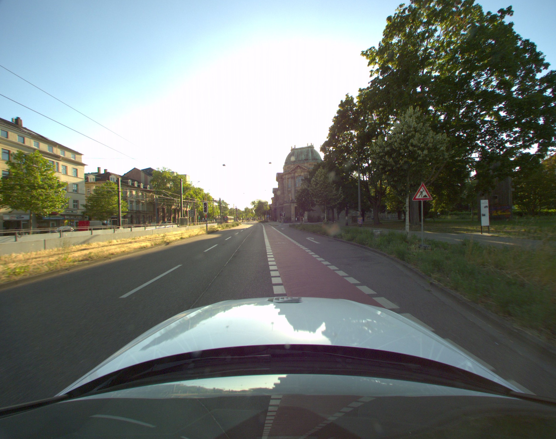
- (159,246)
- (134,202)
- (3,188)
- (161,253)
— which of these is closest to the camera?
(161,253)

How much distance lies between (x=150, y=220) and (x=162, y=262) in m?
82.6

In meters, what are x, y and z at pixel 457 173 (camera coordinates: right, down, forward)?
(19.11, -4.82, 22.68)

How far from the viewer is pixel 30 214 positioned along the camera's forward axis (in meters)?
35.6

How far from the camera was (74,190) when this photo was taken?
1750 inches

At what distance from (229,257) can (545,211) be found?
51.8 m

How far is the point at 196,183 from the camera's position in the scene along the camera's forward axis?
2862cm

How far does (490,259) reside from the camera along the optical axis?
5311 mm

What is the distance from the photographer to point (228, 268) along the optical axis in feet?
20.9

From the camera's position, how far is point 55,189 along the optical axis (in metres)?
31.0

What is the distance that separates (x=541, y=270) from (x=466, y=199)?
41157 millimetres

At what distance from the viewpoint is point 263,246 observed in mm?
11683

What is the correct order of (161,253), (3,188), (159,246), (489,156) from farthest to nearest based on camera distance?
(3,188), (489,156), (159,246), (161,253)

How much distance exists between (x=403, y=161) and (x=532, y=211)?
1778 inches

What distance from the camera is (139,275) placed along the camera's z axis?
5666 mm

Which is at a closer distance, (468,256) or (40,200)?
(468,256)

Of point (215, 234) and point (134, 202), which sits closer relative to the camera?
point (215, 234)

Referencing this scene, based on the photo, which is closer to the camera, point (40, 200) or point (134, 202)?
point (40, 200)

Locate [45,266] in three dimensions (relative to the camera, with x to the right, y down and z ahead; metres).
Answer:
(-7.07, 1.42, 6.22)

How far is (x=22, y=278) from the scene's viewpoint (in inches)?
199

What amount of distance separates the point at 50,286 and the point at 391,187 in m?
13.0

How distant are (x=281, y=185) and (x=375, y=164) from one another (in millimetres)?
68917

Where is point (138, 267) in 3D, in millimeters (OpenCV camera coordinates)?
(-4571, 1551, 6605)
